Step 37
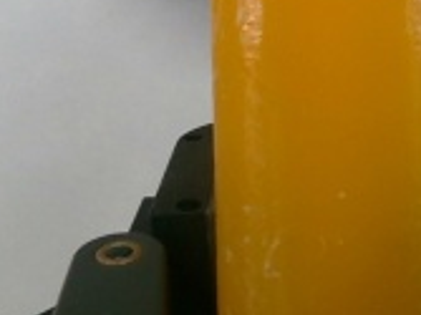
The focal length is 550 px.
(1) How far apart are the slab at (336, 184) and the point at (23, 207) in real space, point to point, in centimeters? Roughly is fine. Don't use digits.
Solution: eighteen centimetres
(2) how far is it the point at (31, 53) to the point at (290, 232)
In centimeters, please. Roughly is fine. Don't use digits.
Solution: twenty-one centimetres
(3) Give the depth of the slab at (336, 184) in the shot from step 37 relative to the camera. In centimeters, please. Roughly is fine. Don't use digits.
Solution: seven centimetres
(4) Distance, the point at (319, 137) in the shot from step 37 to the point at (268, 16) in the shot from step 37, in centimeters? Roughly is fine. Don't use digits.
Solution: two centimetres
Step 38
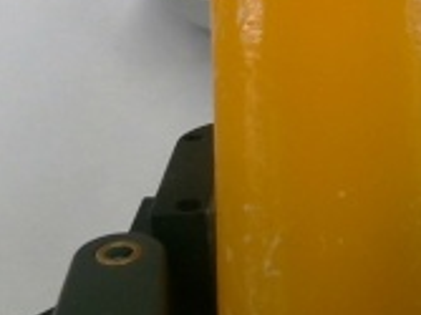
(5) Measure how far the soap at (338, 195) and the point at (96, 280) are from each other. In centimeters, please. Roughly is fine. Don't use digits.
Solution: three centimetres
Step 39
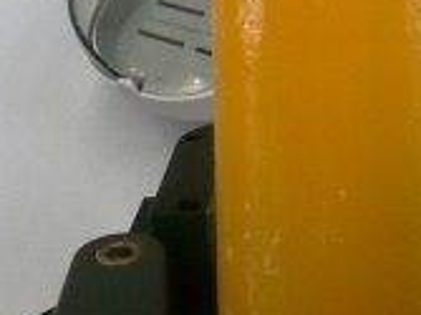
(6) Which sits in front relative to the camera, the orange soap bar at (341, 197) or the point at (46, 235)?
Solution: the orange soap bar at (341, 197)
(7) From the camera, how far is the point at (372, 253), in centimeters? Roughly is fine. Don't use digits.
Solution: seven centimetres
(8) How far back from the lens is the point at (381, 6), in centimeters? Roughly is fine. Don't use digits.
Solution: eight centimetres
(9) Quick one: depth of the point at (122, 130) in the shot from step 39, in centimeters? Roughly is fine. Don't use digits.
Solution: twenty-six centimetres
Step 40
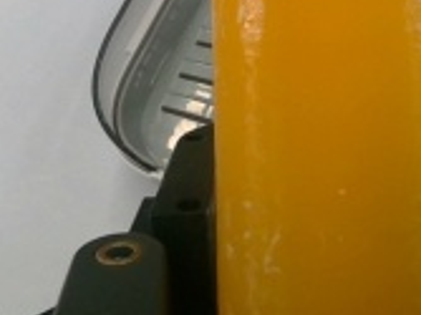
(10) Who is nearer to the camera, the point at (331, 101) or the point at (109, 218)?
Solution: the point at (331, 101)
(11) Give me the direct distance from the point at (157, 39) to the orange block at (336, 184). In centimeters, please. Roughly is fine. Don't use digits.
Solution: eighteen centimetres
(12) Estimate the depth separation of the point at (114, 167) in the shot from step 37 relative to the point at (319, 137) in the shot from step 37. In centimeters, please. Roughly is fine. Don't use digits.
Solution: sixteen centimetres
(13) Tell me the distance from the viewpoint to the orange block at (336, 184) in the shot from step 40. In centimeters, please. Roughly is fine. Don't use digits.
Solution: seven centimetres
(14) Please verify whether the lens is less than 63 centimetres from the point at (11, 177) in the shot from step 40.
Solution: yes
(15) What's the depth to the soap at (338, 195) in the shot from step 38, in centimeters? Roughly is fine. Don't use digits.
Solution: seven centimetres
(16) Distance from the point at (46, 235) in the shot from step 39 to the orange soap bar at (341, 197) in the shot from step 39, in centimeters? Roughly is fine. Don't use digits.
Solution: twenty centimetres
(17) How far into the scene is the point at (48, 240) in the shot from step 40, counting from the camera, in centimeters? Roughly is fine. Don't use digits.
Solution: twenty-five centimetres
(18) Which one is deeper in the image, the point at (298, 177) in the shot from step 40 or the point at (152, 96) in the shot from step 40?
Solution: the point at (152, 96) in the shot from step 40
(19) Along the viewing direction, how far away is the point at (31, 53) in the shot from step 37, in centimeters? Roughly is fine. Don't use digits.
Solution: twenty-six centimetres
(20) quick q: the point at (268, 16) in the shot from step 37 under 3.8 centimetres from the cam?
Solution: no
